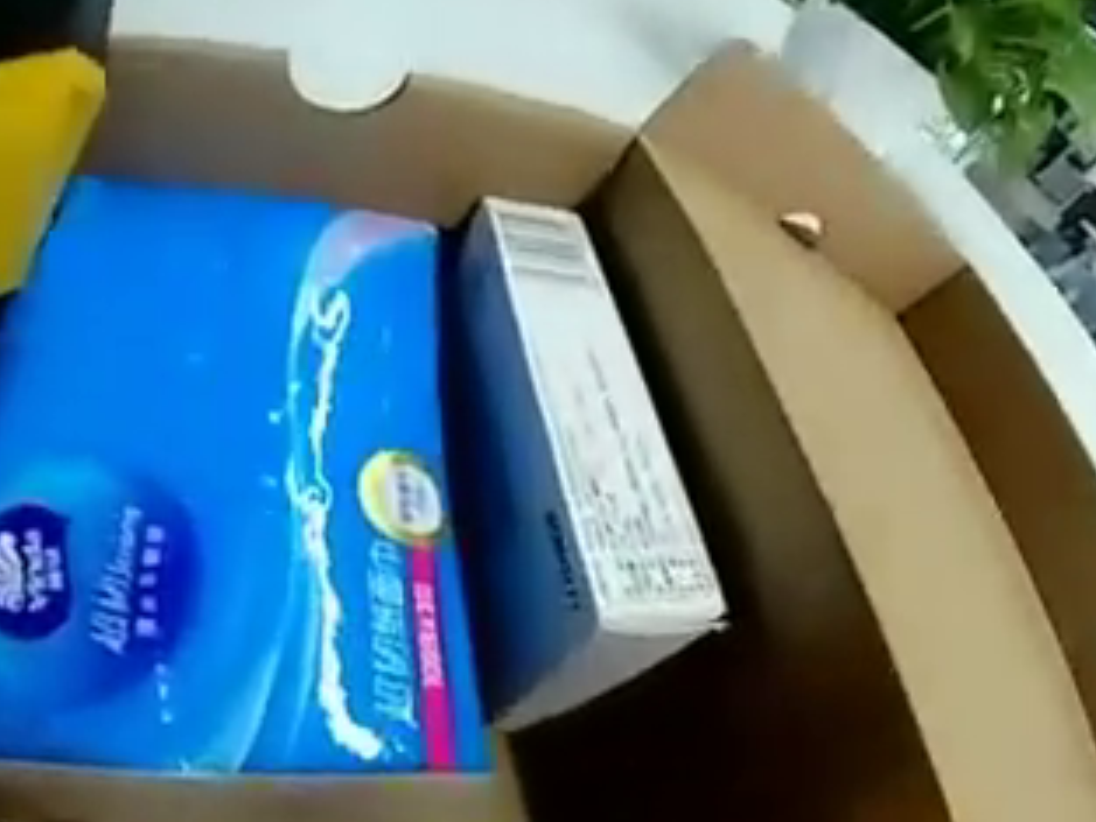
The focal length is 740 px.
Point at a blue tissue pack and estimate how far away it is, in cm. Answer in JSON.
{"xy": [190, 564], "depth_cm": 9.3}
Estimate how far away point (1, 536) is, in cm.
7.9
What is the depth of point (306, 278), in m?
0.136
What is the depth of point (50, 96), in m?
0.084
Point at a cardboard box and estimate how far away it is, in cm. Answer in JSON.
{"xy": [597, 582], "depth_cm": 12.2}
